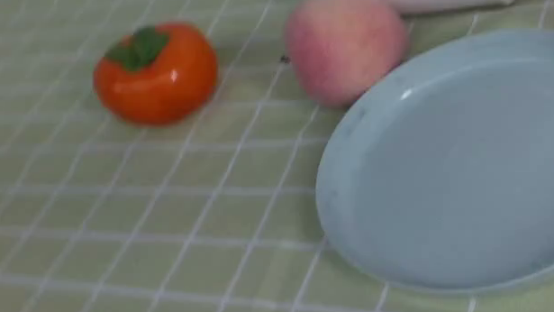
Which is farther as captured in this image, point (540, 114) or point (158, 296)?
point (158, 296)

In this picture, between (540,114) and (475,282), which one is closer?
(475,282)

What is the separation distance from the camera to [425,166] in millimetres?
461

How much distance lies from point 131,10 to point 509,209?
1.607 ft

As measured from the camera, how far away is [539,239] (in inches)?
15.49

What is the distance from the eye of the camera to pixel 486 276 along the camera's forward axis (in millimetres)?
394

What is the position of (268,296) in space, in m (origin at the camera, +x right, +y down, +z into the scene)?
(-0.004, 0.077, 0.456)

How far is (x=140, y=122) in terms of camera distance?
0.600 metres

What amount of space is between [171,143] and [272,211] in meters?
0.131

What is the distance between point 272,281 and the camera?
0.462 meters

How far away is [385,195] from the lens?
1.510 feet

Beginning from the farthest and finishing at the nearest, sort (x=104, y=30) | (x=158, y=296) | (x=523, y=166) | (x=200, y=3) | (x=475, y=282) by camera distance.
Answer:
(x=104, y=30)
(x=200, y=3)
(x=158, y=296)
(x=523, y=166)
(x=475, y=282)

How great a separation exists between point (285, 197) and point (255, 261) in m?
0.047

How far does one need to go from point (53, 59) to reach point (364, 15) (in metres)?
0.405

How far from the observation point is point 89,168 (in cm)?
63.1

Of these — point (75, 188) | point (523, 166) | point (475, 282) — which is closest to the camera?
point (475, 282)

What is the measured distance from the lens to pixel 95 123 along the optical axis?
0.672 meters

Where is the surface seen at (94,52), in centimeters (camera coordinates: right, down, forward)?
(-16.7, -9.5, 76.8)

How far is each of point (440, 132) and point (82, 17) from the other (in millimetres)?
478

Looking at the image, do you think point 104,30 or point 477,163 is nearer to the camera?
point 477,163

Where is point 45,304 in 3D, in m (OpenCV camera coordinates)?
(-0.145, 0.093, 0.541)

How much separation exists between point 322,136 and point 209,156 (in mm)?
88

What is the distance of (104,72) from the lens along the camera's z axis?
1.957 ft
